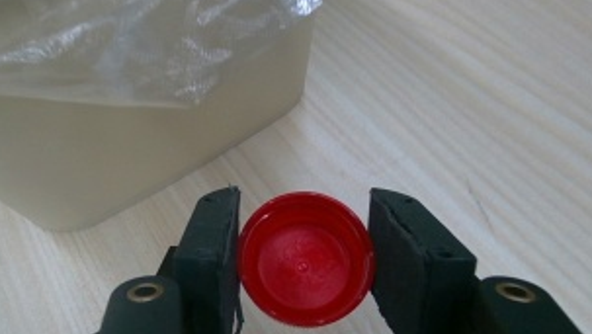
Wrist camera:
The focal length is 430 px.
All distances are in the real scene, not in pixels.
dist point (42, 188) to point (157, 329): 10.0 cm
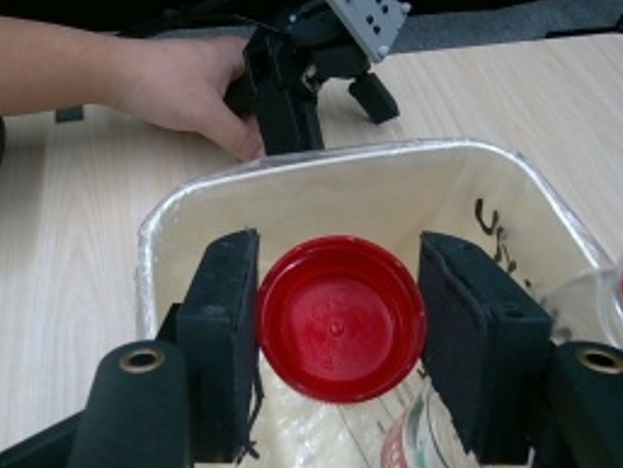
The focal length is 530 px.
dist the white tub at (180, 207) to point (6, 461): 13.6 cm
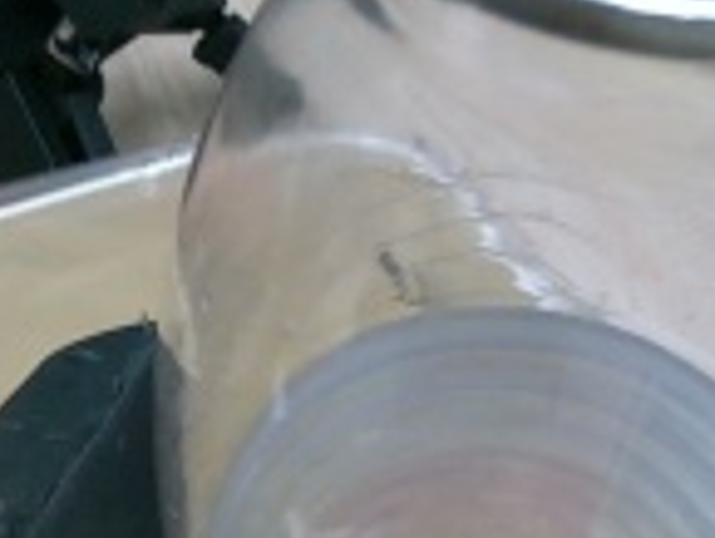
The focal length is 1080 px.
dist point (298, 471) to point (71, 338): 16.6 cm
